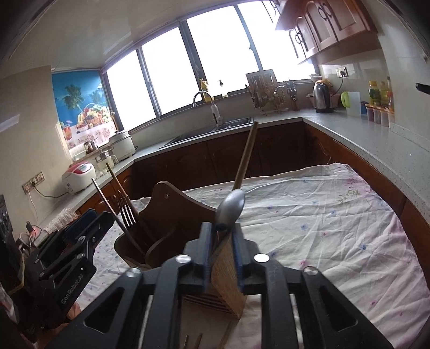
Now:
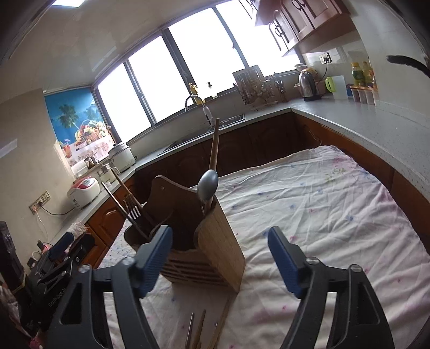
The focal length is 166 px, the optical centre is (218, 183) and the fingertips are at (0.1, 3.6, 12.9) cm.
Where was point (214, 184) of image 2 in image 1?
[240, 209]
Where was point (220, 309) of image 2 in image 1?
[219, 335]
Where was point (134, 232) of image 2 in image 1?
[126, 243]
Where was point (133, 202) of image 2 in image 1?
[127, 204]
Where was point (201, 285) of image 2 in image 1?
[199, 307]
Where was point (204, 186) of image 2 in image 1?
[229, 210]
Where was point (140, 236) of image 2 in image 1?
[134, 248]
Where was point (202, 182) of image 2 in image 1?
[227, 205]
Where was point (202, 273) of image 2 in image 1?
[203, 297]
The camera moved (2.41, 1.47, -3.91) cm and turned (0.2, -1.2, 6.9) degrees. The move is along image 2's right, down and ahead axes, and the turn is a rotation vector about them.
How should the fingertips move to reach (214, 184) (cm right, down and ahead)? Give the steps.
Match in image 1: (240, 209)
Lens distortion: small
With the camera's turn undone = (240, 209) rotated by (-0.2, 1.2, -6.9) degrees = (247, 207)
Parallax in x = 247 - 214 = 33 px
Pixels from centre = 247 - 218 = 29 px
Depth = (focal length · move right - pixels from centre · move ahead) / parallax = (166 · 2.41 - 29 · (-3.91)) / 33 = (400.06 - (-113.39)) / 33 = 513.45 / 33 = 15.6 cm
Right of the camera = (x - centre x) · depth / focal length = (214 - 218) · 15.6 / 166 = -0.4 cm
Down from the camera = (y - centre y) · depth / focal length = (184 - 183) · 15.6 / 166 = 0.1 cm
Offset = (right, down, depth) - fingertips = (-0.4, 0.1, 15.6) - (0.1, 3.6, 12.9) = (-0.5, -3.5, 2.7) cm
Is that point where the fingertips would close? no
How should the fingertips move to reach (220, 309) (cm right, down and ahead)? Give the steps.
Match in image 1: (219, 335)
Lens distortion: too large to triangulate
Depth by eye ≈ 18.0 cm
Right of the camera ≈ 0.3 cm
Down from the camera ≈ 17.5 cm
Offset = (right, down, depth) - fingertips = (0.3, 17.5, 18.0) - (0.1, 3.6, 12.9) = (0.2, 13.9, 5.1) cm
Is that point where the fingertips would close? no
